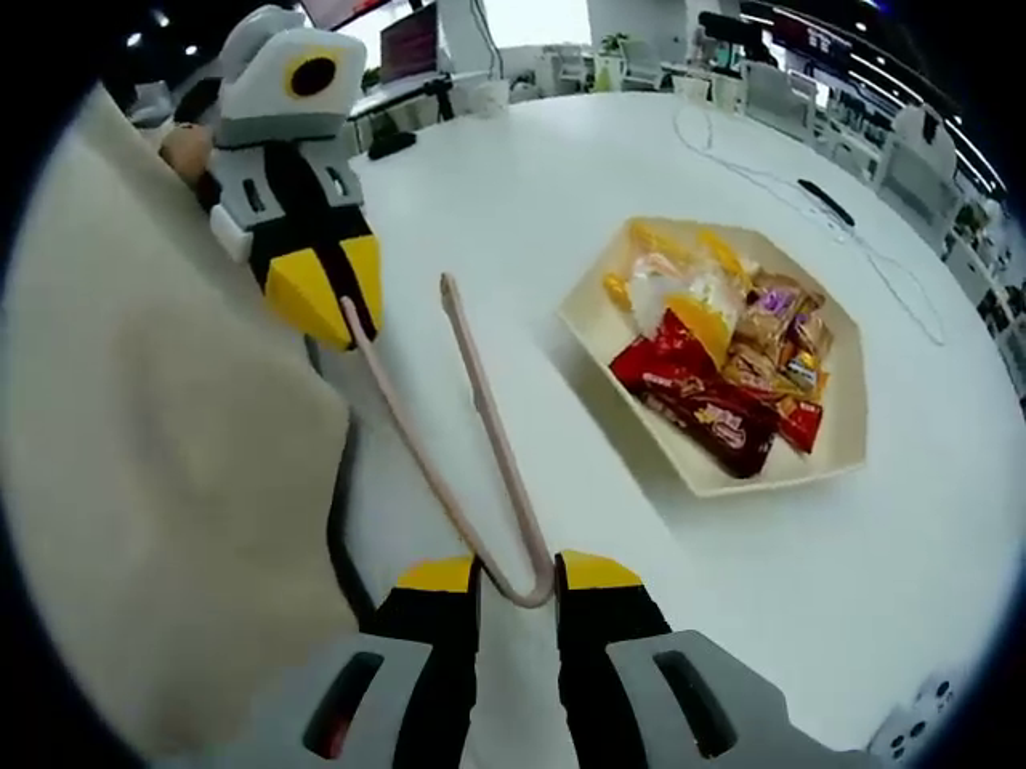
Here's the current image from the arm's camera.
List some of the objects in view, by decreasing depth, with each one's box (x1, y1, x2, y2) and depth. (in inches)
1. red snack packet: [611, 312, 779, 479], 6.3 in
2. red snack packet: [778, 397, 824, 453], 5.5 in

